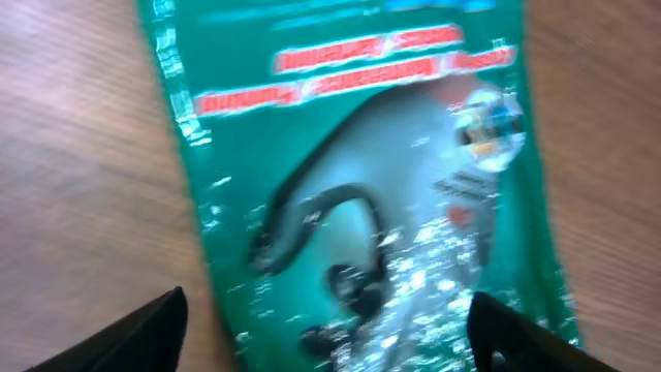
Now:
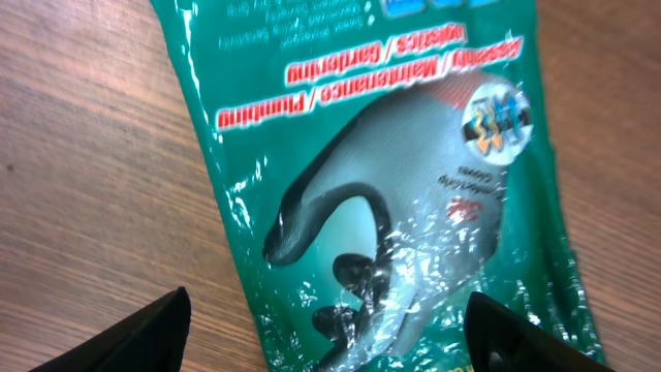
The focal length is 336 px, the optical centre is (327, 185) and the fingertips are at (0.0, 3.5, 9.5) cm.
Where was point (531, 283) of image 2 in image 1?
[523, 293]
